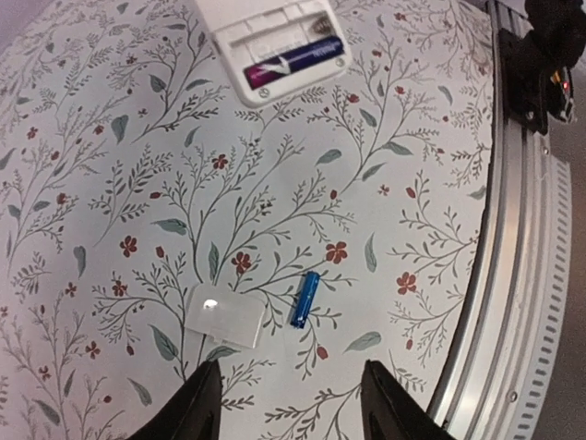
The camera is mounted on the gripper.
Is the point at (x=149, y=275) in excess of 16 inches from the lens?
A. Yes
B. No
=> B. No
Find the depth of the point at (x=388, y=172).
A. 11 inches
B. 6 inches
=> A. 11 inches
I'd like the distance from the camera to the point at (x=243, y=62).
A. 17 inches
B. 4 inches
C. 7 inches
D. 11 inches
=> B. 4 inches
Taking depth into account, what's the distance between the point at (x=228, y=58) and the point at (x=388, y=172)?
A. 8 inches
B. 14 inches
=> A. 8 inches
